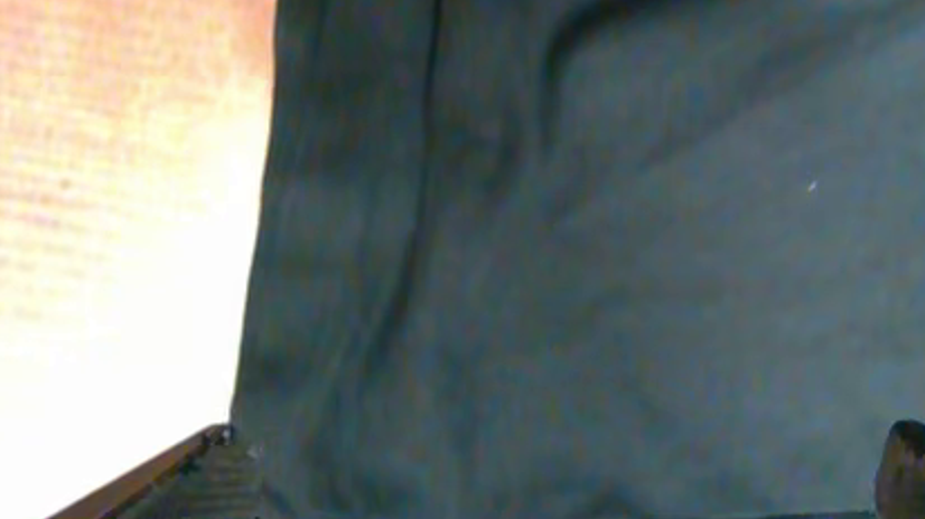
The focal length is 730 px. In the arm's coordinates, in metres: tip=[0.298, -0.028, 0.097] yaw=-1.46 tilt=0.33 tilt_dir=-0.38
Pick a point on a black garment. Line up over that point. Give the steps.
Black garment: pixel (767, 146)
Where the gripper would land: (486, 259)
Gap right in the picture ≈ 0.079 m
Gap up in the picture ≈ 0.031 m
Picture right, in the arm's axes = (cos(yaw), sin(yaw)) = (cos(-1.46), sin(-1.46)) = (0.111, -0.994)
Picture up, in the arm's axes = (-sin(yaw), cos(yaw)) = (0.994, 0.111)
Move = gap right · picture right + gap up · picture up = 0.079 · (0.111, -0.994) + 0.031 · (0.994, 0.111) = (0.040, -0.075) m
Goal = tip + move = (0.298, -0.028) + (0.040, -0.075) = (0.338, -0.103) m
Distance to move = √(0.040² + (-0.075)²) = 0.085 m
Already lined up (within 0.02 m)? 0.085 ≥ 0.02, so no
